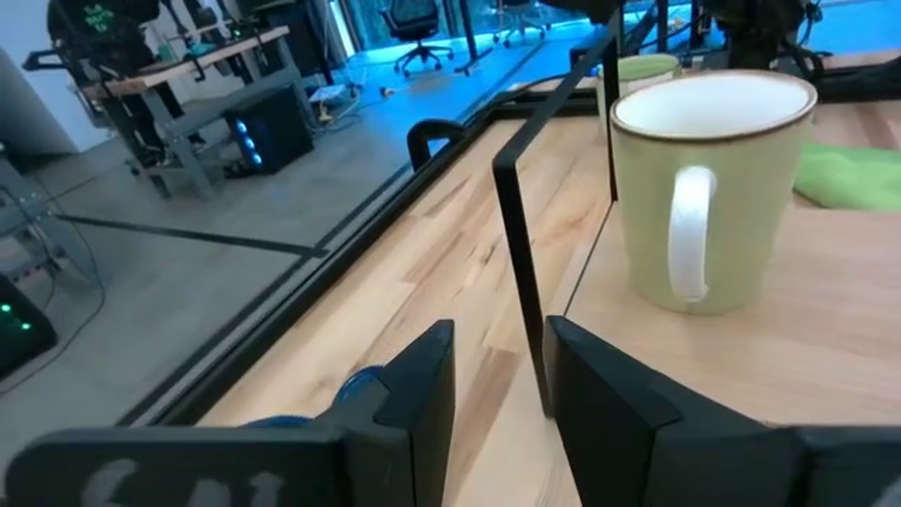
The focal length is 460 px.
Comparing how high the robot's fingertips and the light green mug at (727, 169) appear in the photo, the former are lower.
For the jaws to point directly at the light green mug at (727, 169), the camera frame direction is up.
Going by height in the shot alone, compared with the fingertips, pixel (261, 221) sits higher.
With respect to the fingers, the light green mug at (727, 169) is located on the right.
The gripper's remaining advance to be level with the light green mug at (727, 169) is 12 cm.
